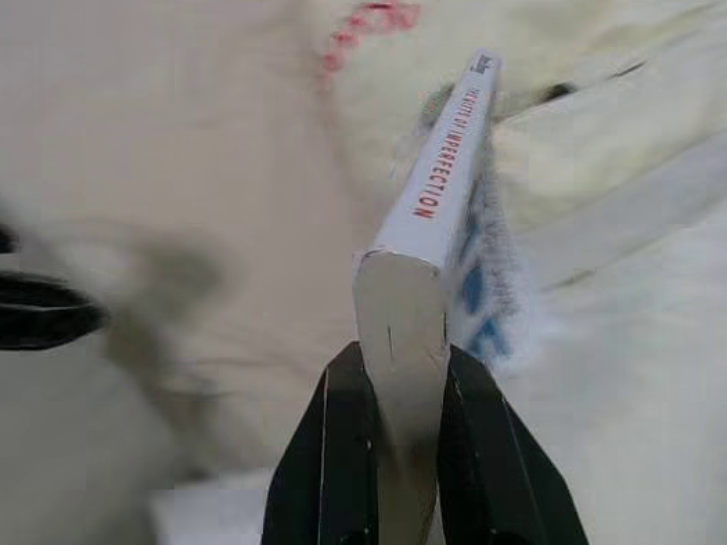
less depth (the surface at column 375, row 368 vs the surface at column 477, row 152) = surface at column 375, row 368
the surface at column 449, row 472 depth value (centimetres) = 8.3
farthest of the surface at column 496, row 78 and the book at column 431, row 209 = surface at column 496, row 78
the surface at column 709, row 151 z-depth (centimetres) = 26.1
depth margin the surface at column 218, row 122 over the surface at column 328, row 374 (centimetres) = 37.3
